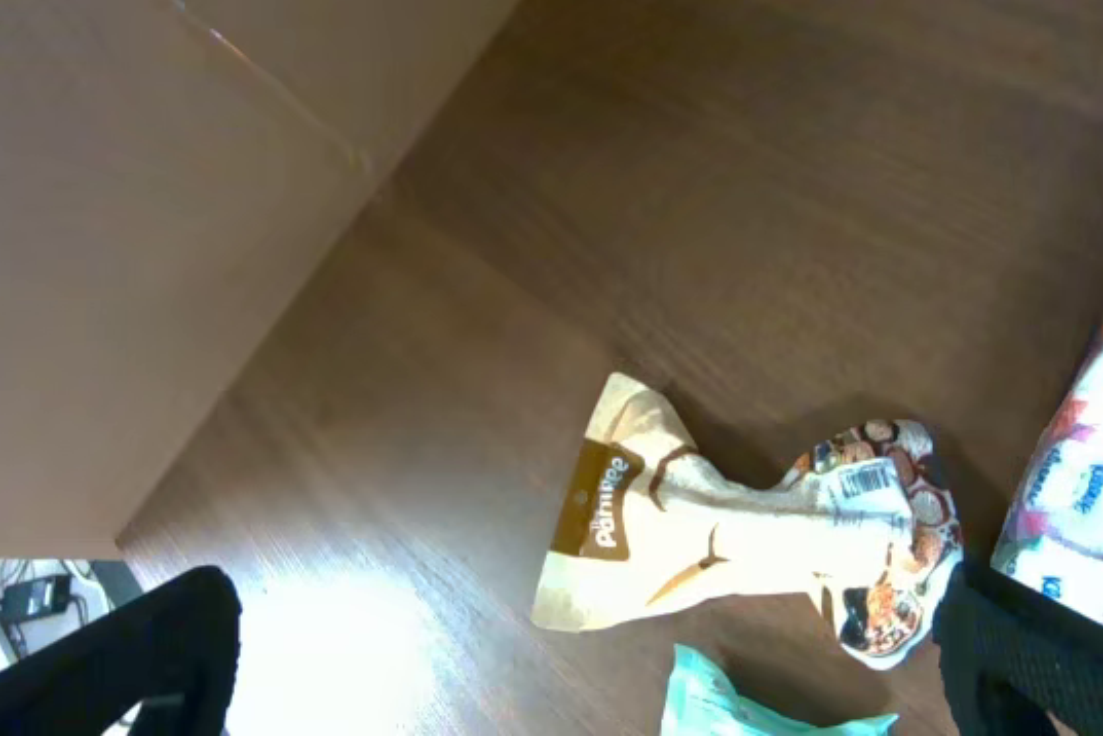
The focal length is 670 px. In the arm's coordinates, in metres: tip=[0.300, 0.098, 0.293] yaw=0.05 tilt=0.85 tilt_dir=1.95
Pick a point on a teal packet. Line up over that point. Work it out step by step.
Teal packet: at (697, 704)
Spot straight below the gripper: (798, 600)
Gap right in the image ~ -0.051 m
Gap up in the image ~ -0.052 m
Image right, in the arm's axes = (cos(yaw), sin(yaw)) = (cos(0.05), sin(0.05)) = (0.999, 0.050)
Image up, in the arm's axes = (-sin(yaw), cos(yaw)) = (-0.050, 0.999)
Move = gap right * image right + gap up * image up = -0.051 * (0.999, 0.050) + (-0.052) * (-0.050, 0.999) = (-0.048, -0.054) m
New position = tip + move = (0.300, 0.098) + (-0.048, -0.054) = (0.252, 0.044) m
Distance to move = sqrt((-0.048)**2 + (-0.054)**2) = 0.072 m
Lined up to begin with (within 0.02 m)? 0.072 >= 0.02, so no
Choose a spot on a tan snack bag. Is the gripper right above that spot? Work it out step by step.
Tan snack bag: at (674, 539)
Spot straight below the gripper: (798, 600)
Gap right in the image ~ -0.060 m
Gap up in the image ~ 0.030 m
Image right, in the arm's axes = (cos(yaw), sin(yaw)) = (cos(0.05), sin(0.05)) = (0.999, 0.050)
Image up, in the arm's axes = (-sin(yaw), cos(yaw)) = (-0.050, 0.999)
Move = gap right * image right + gap up * image up = -0.060 * (0.999, 0.050) + 0.030 * (-0.050, 0.999) = (-0.061, 0.027) m
New position = tip + move = (0.300, 0.098) + (-0.061, 0.027) = (0.239, 0.125) m
Distance to move = sqrt((-0.061)**2 + 0.027**2) = 0.067 m
Lined up (within 0.02 m)? 0.067 >= 0.02, so no
